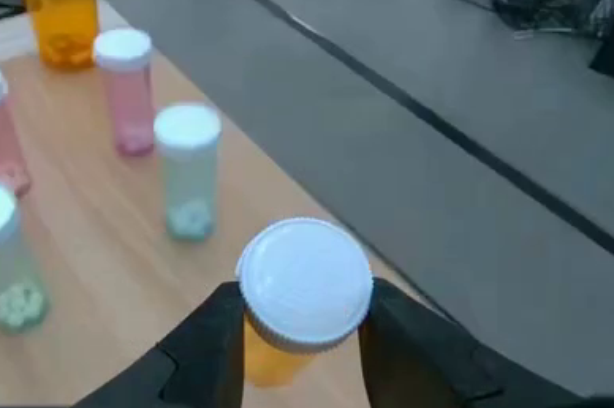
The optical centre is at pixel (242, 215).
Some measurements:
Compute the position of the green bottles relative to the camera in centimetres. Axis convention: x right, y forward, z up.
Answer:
(-2.5, 20.5, 2.0)
